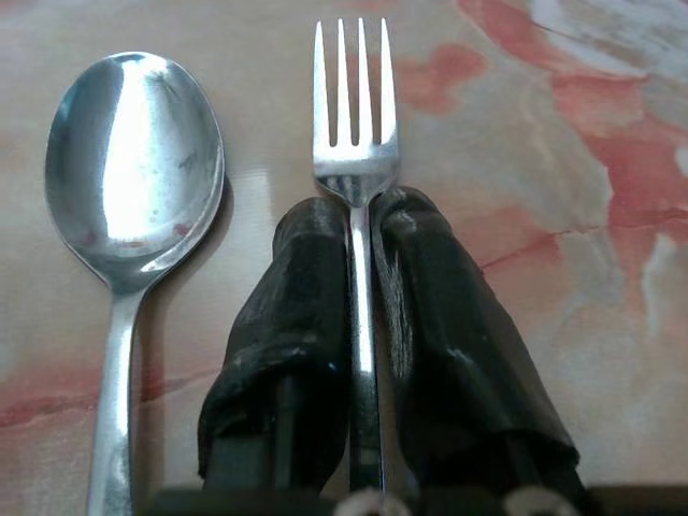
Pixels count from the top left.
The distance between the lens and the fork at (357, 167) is 116 mm.
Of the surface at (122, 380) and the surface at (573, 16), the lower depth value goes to the surface at (122, 380).
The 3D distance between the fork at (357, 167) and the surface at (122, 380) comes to 74 mm.
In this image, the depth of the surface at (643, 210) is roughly 118 mm.
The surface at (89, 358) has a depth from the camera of 91 mm.
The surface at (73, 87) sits 117 mm from the camera.
